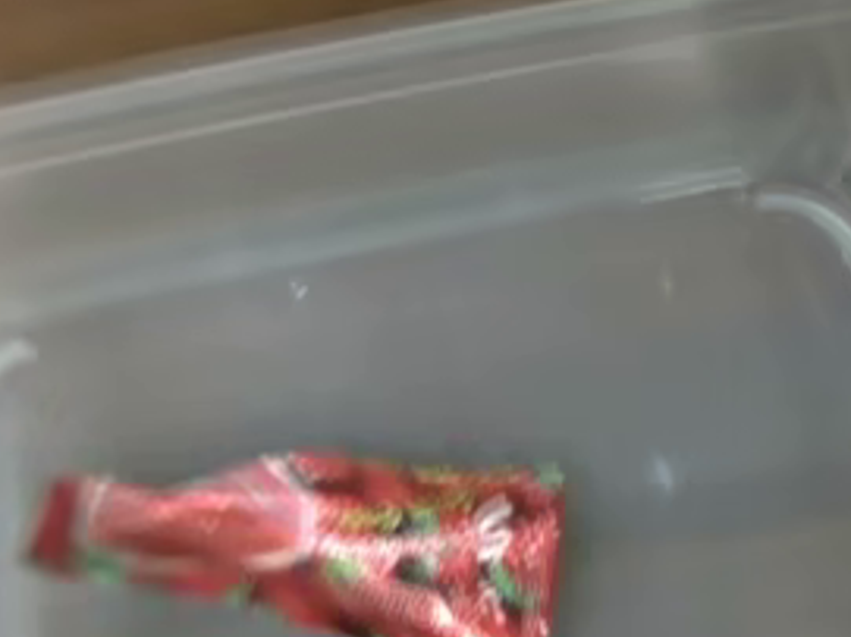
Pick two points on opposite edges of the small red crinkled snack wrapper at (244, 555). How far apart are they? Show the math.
Actual size: about 14.2 cm
Endpoints: (33, 541), (553, 576)
Size in the image = sqrt((553 - 33)^2 + (576 - 541)^2) = 521 px
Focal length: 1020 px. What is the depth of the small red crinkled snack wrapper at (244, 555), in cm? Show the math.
Distance from the camera = focal length * actual size / size in the image = 1020 * 14.2 / 521 = 27.8 cm
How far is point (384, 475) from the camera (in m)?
0.273
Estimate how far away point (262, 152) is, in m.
0.255
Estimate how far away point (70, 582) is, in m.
0.276
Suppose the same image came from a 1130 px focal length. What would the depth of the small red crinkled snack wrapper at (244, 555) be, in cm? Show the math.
Distance from the camera = focal length * actual size / size in the image = 1130 * 14.2 / 521 = 30.8 cm
